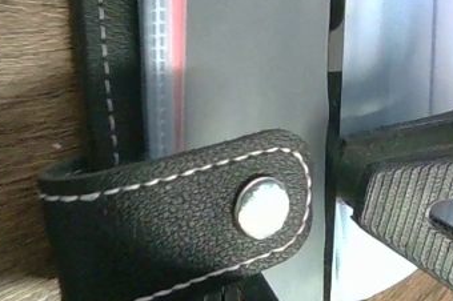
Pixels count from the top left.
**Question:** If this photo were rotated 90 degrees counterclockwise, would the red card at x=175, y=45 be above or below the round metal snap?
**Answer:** below

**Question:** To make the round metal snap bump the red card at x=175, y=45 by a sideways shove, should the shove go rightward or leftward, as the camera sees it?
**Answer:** leftward

